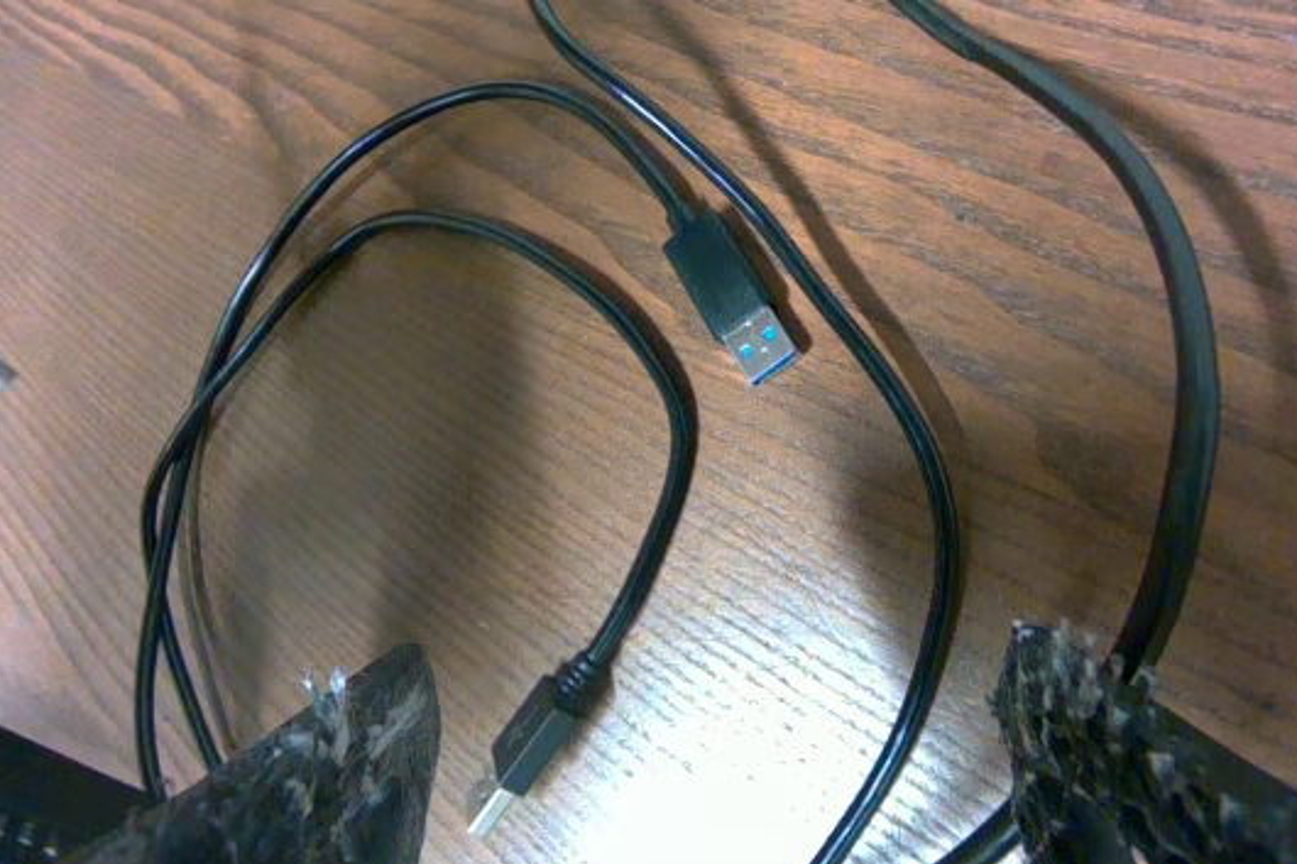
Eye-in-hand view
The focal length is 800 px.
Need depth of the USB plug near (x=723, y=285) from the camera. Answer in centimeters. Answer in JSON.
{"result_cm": 17}

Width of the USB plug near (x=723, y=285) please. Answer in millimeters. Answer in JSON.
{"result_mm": 15}

